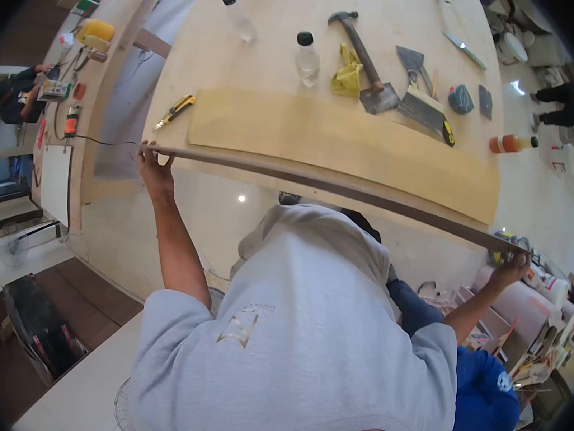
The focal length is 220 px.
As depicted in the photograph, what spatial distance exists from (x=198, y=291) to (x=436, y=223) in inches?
21.76

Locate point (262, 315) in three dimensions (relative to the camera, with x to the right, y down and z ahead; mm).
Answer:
(-28, 117, 240)

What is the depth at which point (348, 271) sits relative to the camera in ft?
1.067

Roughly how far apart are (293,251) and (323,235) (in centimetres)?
10.2

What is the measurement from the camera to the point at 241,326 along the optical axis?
8.82 inches

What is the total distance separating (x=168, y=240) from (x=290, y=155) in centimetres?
34.7

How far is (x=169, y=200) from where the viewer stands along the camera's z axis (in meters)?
0.461

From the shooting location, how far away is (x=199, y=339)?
0.675 ft

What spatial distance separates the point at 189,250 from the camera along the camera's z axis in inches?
16.35

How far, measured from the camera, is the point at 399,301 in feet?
3.322

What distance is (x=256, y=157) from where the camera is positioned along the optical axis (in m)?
0.551

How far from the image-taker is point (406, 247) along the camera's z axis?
133.1 centimetres

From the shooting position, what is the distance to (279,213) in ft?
1.681

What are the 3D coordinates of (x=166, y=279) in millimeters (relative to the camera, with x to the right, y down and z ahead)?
(-234, 123, 368)

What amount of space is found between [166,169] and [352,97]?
530 mm

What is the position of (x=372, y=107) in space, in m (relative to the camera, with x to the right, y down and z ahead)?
(0.229, -0.289, 0.506)
